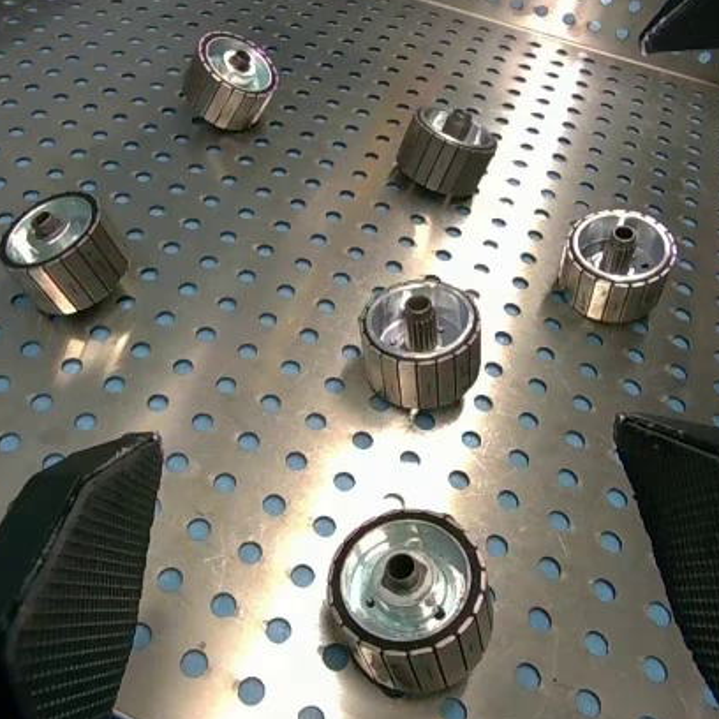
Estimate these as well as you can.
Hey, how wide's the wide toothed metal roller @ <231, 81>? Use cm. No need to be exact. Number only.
4
